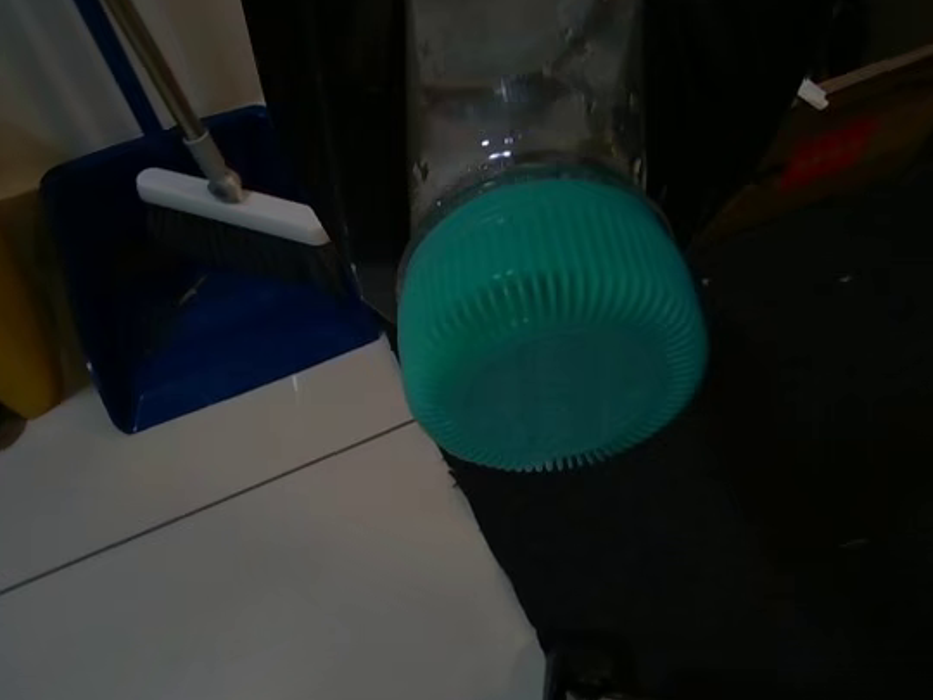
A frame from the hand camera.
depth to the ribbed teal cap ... 6 centimetres
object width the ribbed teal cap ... 3 centimetres
